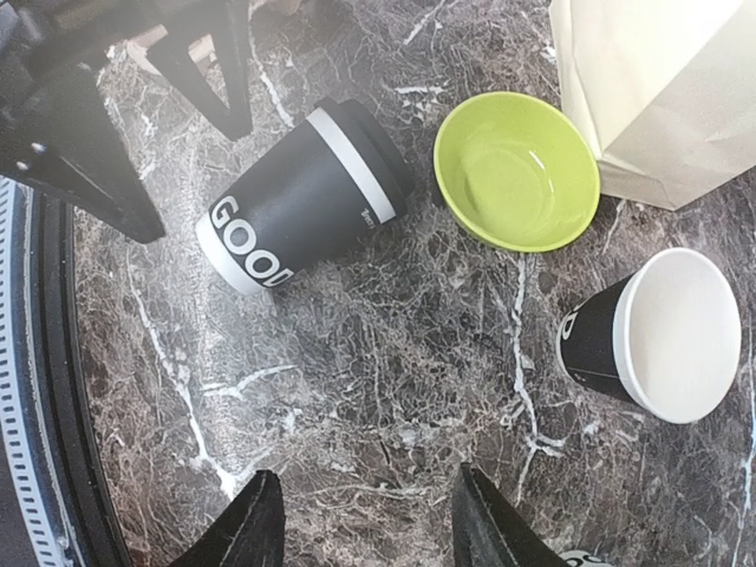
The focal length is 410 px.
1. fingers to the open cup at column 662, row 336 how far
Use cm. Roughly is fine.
16cm
